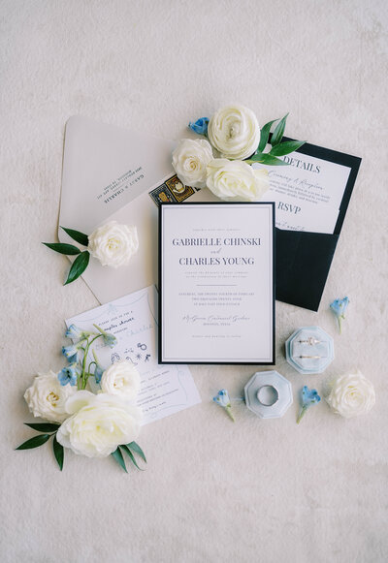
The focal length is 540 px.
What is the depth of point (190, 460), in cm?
60.2
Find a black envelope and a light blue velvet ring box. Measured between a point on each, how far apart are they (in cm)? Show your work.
Black envelope: at (310, 246), depth ≈ 59.5 cm
Light blue velvet ring box: at (309, 350), depth ≈ 58.4 cm
Offset across the image ≈ 11.3 cm
Depth offset = 59.5 − 58.4 = 1.1 cm
Distance = √(offset across the image² + depth offset²) = √(11.3² + 1.1²) = 11.4 cm
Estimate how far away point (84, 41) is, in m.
0.617
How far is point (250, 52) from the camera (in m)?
0.614
